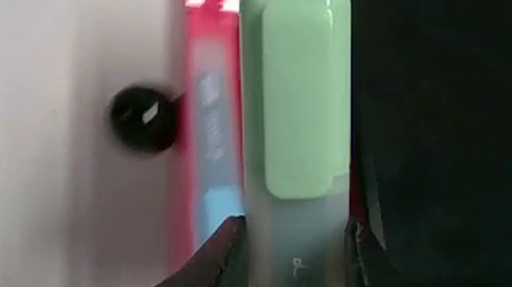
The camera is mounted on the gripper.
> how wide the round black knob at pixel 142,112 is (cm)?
It measures about 2.7 centimetres.
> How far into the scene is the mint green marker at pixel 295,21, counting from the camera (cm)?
It's about 12.5 centimetres away.
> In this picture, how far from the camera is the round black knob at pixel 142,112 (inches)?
Roughly 9.7 inches.
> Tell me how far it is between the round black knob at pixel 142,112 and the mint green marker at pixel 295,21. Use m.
I'd say 0.139 metres.
